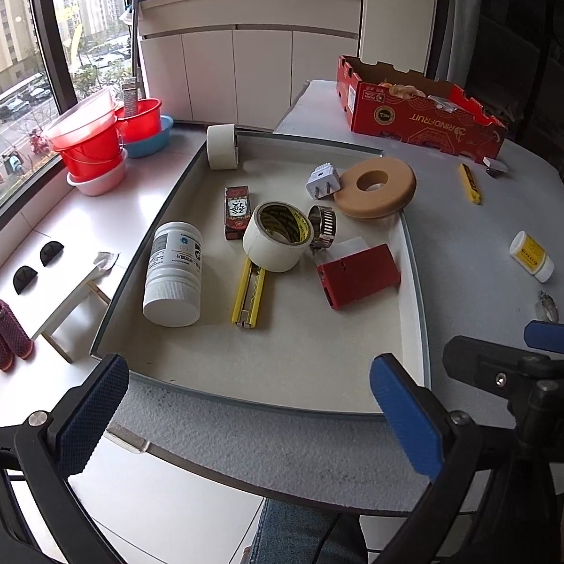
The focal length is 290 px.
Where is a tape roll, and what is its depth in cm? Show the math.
Pixel: (265, 238)
Opposite edges: (250, 219), (302, 253)
Size in pixels = sqrt((302 - 250)^2 + (253 - 219)^2) = 62 px
Physical size ≈ 4.3 cm
Distance = focal length * physical size / size in pixels = 290 * 4.3 / 62 = 20.1 cm
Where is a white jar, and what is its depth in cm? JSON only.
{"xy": [173, 274], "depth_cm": 18.1}
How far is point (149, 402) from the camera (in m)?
0.168
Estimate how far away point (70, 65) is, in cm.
95.6
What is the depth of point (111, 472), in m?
0.557
